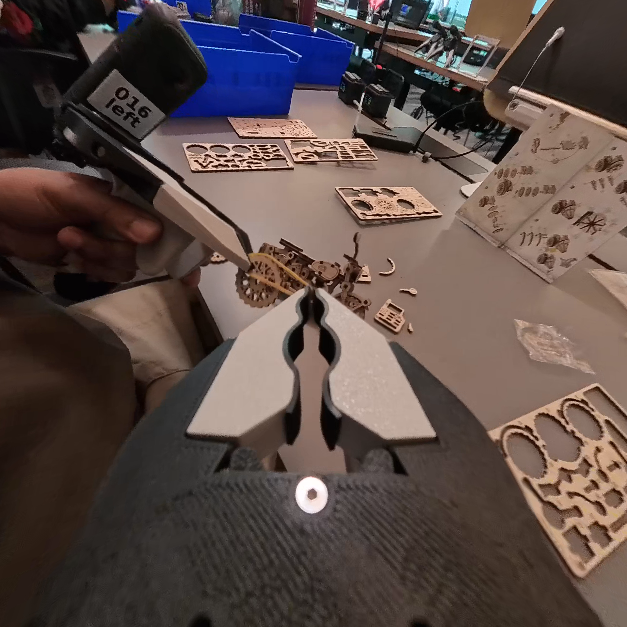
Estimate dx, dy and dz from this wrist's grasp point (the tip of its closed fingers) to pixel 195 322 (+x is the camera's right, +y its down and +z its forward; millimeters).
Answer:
(-148, 25, 178)

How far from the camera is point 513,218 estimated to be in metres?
0.394

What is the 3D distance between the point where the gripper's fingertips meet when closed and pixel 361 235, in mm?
246

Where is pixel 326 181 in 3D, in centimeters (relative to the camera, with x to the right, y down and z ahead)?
(2.2, -22.4, 44.7)

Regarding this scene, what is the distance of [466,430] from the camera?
0.215ft

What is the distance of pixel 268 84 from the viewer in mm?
540

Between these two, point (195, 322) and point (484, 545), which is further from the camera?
point (195, 322)

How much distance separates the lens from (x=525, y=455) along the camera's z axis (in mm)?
215

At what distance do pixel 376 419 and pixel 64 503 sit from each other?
0.617 feet

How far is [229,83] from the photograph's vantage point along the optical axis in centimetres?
50.1

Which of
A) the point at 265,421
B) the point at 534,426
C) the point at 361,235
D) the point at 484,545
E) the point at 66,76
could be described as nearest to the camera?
the point at 484,545

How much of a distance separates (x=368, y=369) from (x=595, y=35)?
577 mm

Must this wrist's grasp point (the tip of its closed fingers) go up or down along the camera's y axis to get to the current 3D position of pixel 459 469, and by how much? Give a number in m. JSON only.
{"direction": "down", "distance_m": 0.049}

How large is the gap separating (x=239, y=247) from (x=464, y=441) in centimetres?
14.7

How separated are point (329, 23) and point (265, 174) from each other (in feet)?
9.903

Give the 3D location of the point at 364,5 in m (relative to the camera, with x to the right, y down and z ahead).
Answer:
(0.388, -2.320, 1.983)

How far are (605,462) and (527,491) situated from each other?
8.9 cm

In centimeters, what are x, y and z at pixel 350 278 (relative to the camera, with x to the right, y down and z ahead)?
(3.5, -3.3, 24.8)

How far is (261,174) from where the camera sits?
42.3 cm

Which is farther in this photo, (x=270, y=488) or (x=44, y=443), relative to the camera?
(x=44, y=443)

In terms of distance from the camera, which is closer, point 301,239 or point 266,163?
point 301,239

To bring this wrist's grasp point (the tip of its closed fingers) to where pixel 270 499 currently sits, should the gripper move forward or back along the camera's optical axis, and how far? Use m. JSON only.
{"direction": "back", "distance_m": 0.104}

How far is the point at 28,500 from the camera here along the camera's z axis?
5.30 inches

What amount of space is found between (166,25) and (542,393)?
419 mm

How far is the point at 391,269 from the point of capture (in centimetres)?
32.9

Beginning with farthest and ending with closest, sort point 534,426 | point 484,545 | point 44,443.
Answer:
point 534,426 → point 44,443 → point 484,545

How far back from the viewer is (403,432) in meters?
0.065
